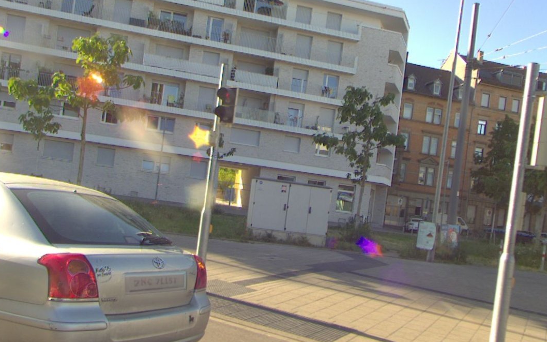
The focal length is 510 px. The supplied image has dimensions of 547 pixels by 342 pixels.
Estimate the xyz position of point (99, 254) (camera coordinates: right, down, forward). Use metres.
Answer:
(-1.14, 0.52, 3.29)

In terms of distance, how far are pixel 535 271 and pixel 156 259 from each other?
18820 millimetres

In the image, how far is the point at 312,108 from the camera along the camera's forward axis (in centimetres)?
4355

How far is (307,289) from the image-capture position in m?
9.28

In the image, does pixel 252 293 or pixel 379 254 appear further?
pixel 379 254

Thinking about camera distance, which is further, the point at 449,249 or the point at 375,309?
the point at 449,249

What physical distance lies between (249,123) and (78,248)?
127ft

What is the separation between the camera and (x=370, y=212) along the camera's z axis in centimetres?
4849

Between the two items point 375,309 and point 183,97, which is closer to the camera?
point 375,309

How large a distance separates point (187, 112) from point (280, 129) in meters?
7.72

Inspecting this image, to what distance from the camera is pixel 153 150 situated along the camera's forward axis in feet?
132

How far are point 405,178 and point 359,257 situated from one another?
48533 mm

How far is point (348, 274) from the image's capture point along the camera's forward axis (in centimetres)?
1153

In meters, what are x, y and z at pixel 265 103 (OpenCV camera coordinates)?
(-0.71, -5.50, 43.64)

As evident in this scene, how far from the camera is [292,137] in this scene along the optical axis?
1698 inches

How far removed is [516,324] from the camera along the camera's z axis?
8536mm

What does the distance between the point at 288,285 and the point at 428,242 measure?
874cm

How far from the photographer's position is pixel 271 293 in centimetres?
858

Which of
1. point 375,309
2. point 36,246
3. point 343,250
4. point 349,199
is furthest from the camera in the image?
point 349,199

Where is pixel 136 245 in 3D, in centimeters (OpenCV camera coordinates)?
(-101, 53, 371)

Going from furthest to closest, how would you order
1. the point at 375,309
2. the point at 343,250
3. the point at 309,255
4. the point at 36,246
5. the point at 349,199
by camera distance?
1. the point at 349,199
2. the point at 343,250
3. the point at 309,255
4. the point at 375,309
5. the point at 36,246

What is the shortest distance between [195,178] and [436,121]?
34886mm

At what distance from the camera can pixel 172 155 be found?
4113 cm
